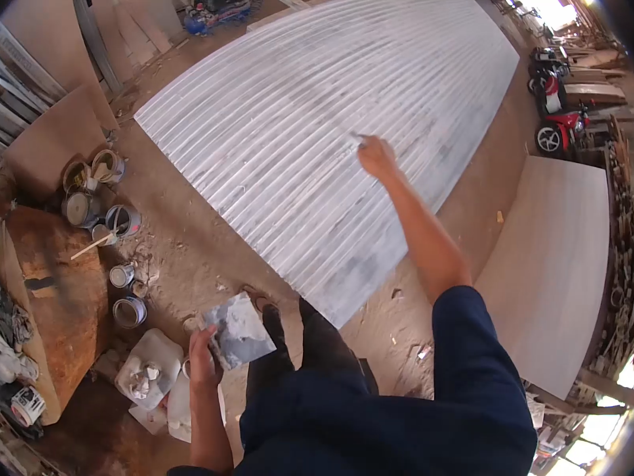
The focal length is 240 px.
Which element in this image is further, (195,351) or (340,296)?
(340,296)

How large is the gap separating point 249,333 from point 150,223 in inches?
41.69

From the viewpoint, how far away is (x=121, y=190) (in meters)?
1.007

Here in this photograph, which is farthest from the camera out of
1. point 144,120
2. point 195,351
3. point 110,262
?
point 110,262

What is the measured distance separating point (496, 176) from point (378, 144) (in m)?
2.304

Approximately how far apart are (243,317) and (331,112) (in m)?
0.491

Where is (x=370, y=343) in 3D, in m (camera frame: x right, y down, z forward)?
(0.352, 0.683, 1.459)

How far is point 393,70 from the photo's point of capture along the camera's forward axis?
0.595 m

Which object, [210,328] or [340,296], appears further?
[340,296]

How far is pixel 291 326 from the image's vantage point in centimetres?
139.7

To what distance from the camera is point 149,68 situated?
928mm

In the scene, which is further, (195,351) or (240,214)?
(240,214)

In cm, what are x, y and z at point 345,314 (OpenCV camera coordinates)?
(7.1, 18.5, 57.4)

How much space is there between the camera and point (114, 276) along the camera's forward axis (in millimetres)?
899

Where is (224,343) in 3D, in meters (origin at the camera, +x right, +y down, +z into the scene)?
(-0.152, 0.176, 0.358)

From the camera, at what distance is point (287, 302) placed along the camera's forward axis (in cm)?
140.4

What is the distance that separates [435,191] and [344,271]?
352 millimetres

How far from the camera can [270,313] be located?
112.0cm

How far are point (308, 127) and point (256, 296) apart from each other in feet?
3.093

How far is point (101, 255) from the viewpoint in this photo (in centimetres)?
88.4

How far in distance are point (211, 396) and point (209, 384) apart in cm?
2.9

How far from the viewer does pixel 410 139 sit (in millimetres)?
609

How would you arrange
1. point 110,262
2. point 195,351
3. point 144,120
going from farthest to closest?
point 110,262
point 144,120
point 195,351
